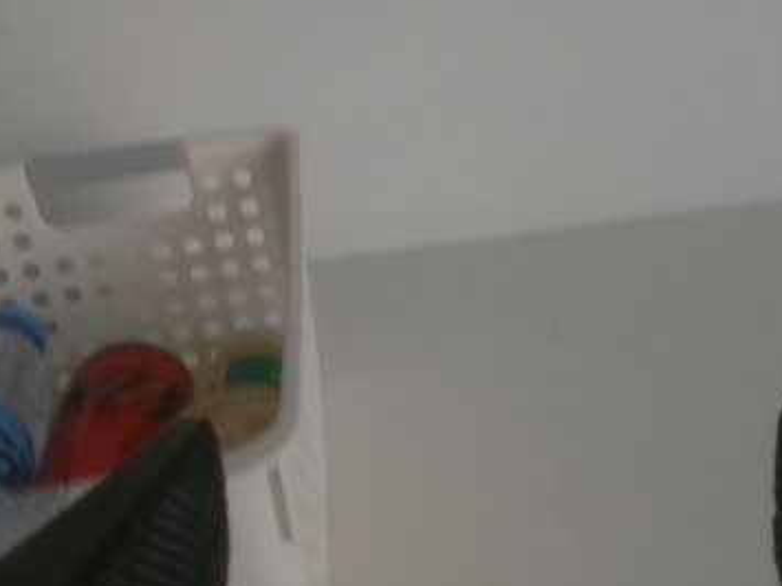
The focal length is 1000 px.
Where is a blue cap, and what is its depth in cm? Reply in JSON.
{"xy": [7, 318], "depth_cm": 47.1}
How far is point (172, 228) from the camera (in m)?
0.489
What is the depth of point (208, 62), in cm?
57.5
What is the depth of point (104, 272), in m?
0.493
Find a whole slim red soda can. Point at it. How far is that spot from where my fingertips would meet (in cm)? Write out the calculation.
Where the fingertips would meet: at (509, 479), depth ≈ 11.9 cm
Whole slim red soda can: at (131, 386), depth ≈ 42.3 cm
Forward = object depth − fingertip depth = 42.3 − 11.9 = 30.4 cm
Right of the fingertips ≈ -15.0 cm
Down from the fingertips ≈ 4.0 cm
Total distance = √(forward² + right² + down²) = √(30.4² + (-15.0)² + 4.0²) = 34.1 cm
